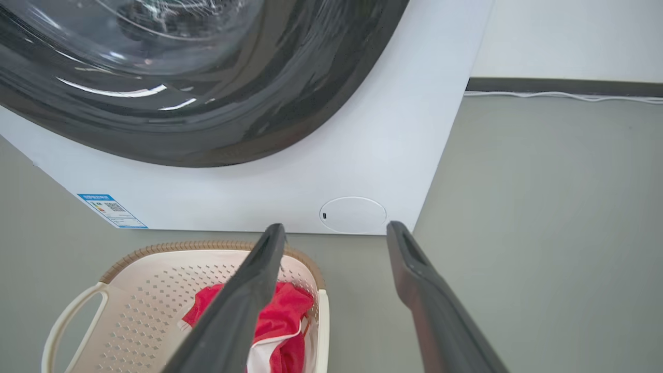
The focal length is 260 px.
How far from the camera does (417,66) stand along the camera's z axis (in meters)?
0.204

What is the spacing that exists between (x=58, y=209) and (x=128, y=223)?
0.314m

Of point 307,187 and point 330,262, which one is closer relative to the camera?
point 307,187

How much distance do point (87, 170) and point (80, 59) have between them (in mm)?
195

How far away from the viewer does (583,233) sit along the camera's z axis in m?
0.425

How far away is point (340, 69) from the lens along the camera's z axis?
0.640 feet

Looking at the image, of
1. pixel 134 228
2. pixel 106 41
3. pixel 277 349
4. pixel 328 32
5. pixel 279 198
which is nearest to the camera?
pixel 328 32

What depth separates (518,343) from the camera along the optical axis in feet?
1.119

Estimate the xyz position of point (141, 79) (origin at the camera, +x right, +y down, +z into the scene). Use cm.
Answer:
(-18.2, -10.5, 23.9)

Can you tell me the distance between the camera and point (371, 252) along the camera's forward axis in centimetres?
44.1

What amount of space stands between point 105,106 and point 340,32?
0.245 meters

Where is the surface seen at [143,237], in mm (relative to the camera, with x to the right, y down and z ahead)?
(-388, 103, 520)

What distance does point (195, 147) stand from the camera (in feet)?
0.887

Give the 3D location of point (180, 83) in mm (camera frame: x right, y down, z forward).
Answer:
(-142, -99, 238)

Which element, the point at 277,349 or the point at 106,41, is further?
the point at 277,349

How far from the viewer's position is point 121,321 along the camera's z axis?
313mm

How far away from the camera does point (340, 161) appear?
29.6 cm

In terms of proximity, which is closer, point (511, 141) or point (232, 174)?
point (232, 174)

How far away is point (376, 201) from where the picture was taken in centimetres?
35.3

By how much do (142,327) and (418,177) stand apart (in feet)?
1.373

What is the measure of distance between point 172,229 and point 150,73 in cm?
33.0

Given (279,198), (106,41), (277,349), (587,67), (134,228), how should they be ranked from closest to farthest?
1. (106,41)
2. (277,349)
3. (279,198)
4. (134,228)
5. (587,67)

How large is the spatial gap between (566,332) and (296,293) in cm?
38.4
